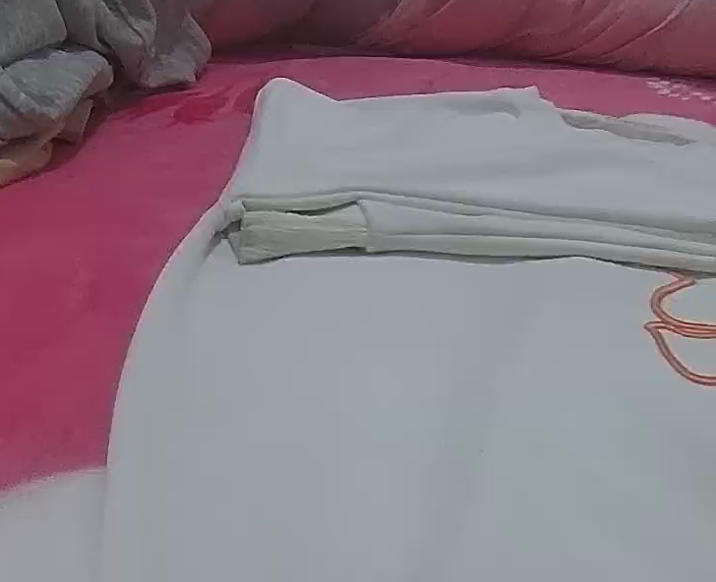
**Question:** How far from the camera would you say point x=618, y=529 is? A rough figure will do.
**Answer:** 18 cm or so.

**Question:** Which is closer to where the photo was taken from, point x=123, y=94 or point x=274, y=51?
**Answer:** Looks like point x=123, y=94.

**Question:** Check: point x=184, y=476 nearer than 50 cm to camera?
**Answer:** yes

